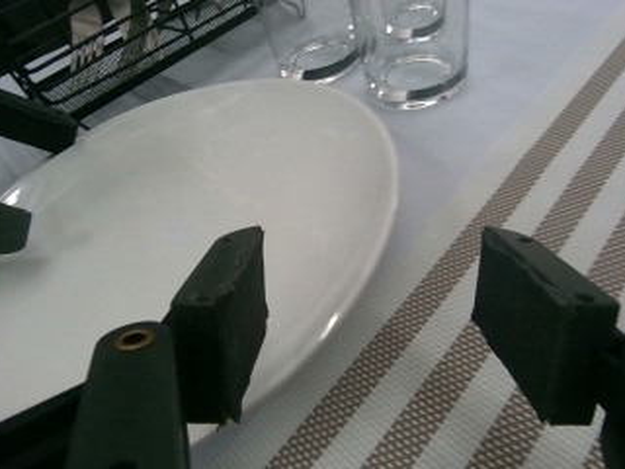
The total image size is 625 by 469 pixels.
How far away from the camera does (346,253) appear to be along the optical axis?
155 millimetres

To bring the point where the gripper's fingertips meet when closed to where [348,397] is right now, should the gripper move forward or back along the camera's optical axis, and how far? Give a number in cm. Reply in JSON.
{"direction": "forward", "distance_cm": 2.6}

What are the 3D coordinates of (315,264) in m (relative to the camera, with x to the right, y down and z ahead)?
(0.001, 0.011, 0.162)

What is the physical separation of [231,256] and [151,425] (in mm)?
39

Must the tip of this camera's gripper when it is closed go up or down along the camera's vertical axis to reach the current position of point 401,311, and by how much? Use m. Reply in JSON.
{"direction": "down", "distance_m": 0.022}

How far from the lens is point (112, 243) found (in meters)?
0.216

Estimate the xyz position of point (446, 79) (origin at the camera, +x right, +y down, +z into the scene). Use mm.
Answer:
(71, -82, 220)

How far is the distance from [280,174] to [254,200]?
0.059 ft

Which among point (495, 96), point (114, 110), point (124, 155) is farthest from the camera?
point (114, 110)

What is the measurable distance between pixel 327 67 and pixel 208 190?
11.0 cm

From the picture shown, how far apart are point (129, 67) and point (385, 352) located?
247 mm

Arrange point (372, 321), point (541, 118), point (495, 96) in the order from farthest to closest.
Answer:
point (495, 96)
point (541, 118)
point (372, 321)

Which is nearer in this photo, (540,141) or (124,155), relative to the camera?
(540,141)

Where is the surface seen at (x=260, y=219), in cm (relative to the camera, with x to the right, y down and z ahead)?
(-2.3, -0.7, 19.6)

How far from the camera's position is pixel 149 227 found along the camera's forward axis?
215 millimetres

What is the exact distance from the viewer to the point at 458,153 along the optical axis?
198 millimetres

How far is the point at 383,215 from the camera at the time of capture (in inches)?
5.95

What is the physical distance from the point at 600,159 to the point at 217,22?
25.9cm

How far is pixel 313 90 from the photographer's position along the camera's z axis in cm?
21.7

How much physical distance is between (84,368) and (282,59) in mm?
202

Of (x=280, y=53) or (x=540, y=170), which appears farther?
(x=280, y=53)

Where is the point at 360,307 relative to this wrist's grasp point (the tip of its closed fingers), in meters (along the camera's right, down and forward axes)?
(0.003, 0.021, 0.046)

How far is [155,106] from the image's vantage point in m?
0.260

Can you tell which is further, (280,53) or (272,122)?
(280,53)

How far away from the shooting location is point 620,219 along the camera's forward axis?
15.2 centimetres

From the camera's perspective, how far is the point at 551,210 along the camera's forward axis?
0.535 feet

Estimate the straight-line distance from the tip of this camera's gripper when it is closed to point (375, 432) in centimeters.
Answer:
5.7
